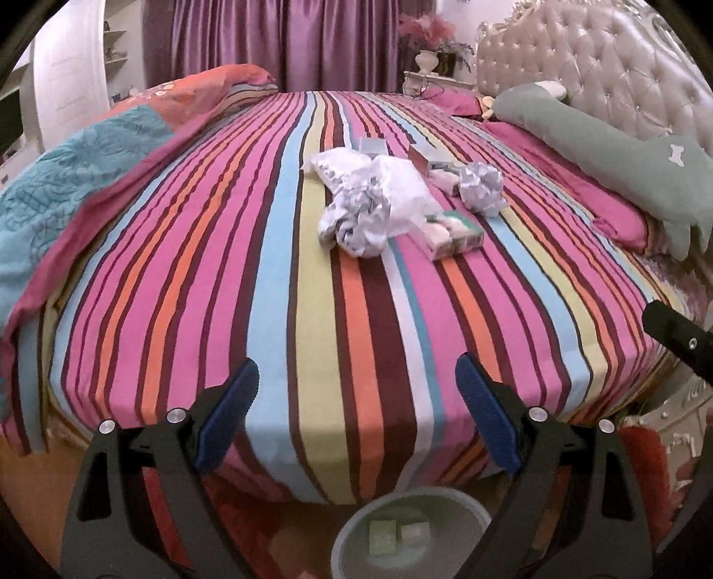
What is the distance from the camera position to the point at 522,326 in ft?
0.689

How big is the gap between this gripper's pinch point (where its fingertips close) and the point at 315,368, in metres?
0.065

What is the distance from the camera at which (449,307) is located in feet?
0.724

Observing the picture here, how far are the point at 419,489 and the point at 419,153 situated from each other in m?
0.514

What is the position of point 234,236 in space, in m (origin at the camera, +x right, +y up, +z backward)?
(-0.131, 0.059, -0.273)

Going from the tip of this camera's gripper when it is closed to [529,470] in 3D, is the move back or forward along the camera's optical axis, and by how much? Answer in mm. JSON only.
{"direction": "back", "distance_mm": 84}

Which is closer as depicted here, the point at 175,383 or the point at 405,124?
the point at 175,383

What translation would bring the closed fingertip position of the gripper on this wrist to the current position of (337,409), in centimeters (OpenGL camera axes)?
(-1.2, -4.4, -4.1)

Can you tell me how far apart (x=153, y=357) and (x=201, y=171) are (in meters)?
0.363

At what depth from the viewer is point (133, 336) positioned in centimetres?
18.5

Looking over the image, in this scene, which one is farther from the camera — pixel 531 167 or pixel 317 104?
pixel 317 104

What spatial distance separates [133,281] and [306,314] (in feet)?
0.666

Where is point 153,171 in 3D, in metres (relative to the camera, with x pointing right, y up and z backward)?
(-0.398, 0.235, -0.395)

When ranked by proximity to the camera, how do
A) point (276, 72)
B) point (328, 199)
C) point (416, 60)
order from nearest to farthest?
point (328, 199), point (416, 60), point (276, 72)

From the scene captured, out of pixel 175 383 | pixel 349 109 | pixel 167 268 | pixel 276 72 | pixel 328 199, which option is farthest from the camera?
pixel 276 72

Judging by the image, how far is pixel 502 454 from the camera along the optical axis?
63mm

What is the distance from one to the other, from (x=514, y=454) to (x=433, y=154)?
44.1 centimetres

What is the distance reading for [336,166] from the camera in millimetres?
332

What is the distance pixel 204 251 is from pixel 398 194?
0.215 m

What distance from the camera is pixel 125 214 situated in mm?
315

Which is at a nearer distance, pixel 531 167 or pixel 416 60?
pixel 531 167

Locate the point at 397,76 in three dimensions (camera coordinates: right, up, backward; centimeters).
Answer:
(37.3, 191.8, -189.2)

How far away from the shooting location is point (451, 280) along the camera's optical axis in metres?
0.243

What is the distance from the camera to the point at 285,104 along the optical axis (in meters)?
0.832

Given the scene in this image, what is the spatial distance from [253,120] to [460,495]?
0.987 metres

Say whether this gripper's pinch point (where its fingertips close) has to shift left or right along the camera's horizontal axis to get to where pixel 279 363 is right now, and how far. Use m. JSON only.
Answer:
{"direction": "left", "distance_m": 0.055}

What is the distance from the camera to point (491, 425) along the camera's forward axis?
0.075 m
